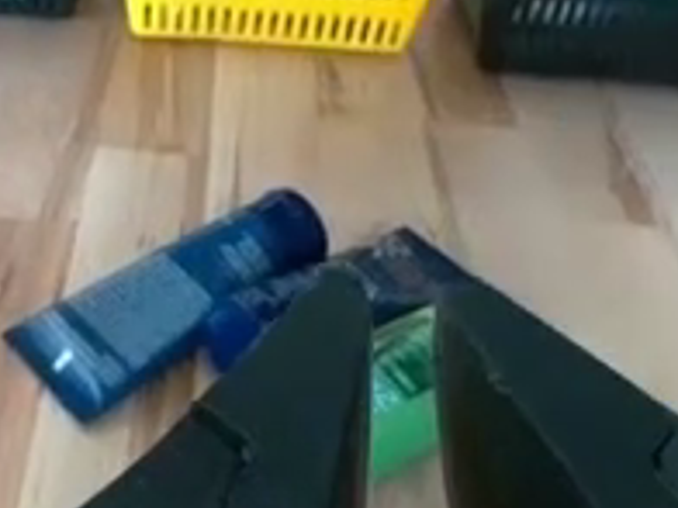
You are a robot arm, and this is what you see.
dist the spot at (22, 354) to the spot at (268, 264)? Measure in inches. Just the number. 3.2
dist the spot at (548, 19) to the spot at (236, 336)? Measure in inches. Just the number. 9.6
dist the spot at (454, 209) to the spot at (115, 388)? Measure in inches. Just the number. 6.4
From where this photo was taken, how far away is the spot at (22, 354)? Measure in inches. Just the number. 13.3
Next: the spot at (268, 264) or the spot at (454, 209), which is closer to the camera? spot at (268, 264)
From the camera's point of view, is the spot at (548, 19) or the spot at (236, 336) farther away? spot at (548, 19)
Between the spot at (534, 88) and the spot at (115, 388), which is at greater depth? spot at (534, 88)
